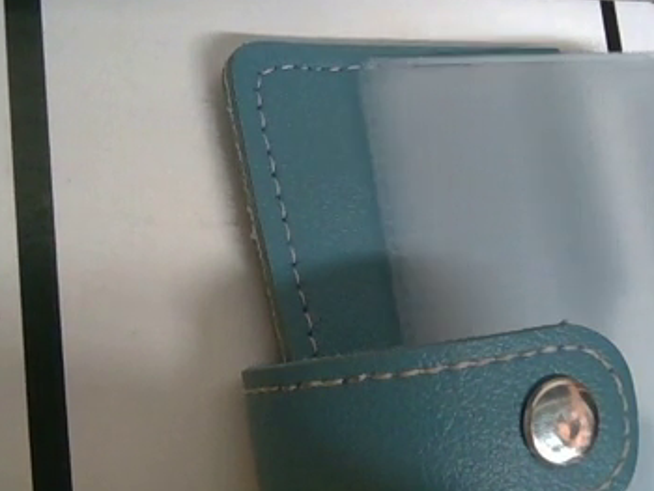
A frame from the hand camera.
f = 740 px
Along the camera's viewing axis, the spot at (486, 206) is 104 mm out.
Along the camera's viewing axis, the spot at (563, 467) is 74 mm out.
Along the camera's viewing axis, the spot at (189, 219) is 95 mm out.
